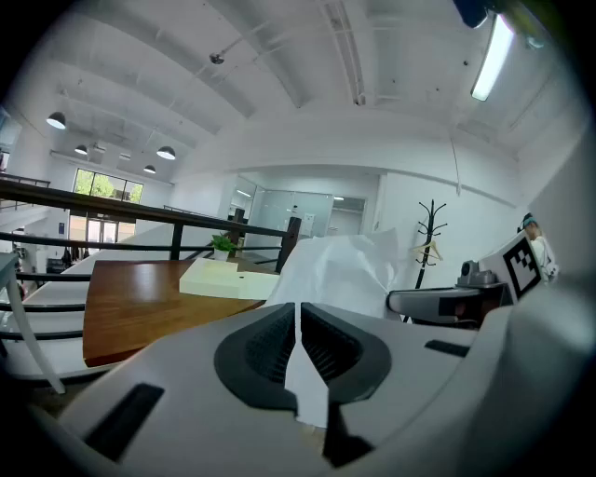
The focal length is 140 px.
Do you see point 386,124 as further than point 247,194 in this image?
No

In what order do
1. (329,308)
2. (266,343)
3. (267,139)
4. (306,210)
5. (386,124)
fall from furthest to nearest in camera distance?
(306,210) → (267,139) → (386,124) → (329,308) → (266,343)

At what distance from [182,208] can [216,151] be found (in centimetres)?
228.4

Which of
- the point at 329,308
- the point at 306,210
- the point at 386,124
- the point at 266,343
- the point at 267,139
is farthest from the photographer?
the point at 306,210

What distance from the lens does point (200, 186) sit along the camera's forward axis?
3454 mm

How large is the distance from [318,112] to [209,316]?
310.8 cm

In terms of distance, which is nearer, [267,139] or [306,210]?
[267,139]

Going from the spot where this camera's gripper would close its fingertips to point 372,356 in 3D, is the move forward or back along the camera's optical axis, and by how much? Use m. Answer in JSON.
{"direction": "back", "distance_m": 0.067}

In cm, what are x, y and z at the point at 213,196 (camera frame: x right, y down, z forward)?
(-211.8, -104.6, 319.3)

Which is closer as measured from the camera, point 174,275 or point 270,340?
point 270,340

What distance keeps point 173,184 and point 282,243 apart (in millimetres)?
5756

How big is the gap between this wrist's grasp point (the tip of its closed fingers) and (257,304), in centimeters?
50.4

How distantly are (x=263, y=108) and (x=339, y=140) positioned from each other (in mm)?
2222

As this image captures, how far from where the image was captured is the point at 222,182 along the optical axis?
311.9 centimetres

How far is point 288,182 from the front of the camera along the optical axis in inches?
166.42

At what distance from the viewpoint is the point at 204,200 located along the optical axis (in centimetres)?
335.7

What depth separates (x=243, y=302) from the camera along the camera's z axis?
0.51 metres

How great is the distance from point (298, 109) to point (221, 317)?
11.063 ft

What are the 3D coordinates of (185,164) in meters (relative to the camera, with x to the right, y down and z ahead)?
(-4.038, -2.646, 3.970)

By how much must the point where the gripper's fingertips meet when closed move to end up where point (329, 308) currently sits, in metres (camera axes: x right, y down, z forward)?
(0.015, -0.002, -0.016)

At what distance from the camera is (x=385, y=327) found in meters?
0.06

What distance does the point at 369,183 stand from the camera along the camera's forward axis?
3.27 meters

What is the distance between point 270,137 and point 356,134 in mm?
1634

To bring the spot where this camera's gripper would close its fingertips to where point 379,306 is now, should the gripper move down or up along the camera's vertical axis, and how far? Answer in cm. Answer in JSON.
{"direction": "down", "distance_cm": 2.8}

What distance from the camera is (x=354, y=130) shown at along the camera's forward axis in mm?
1756

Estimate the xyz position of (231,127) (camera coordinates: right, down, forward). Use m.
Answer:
(-1.796, -3.016, 3.054)

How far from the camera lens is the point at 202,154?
350.7cm
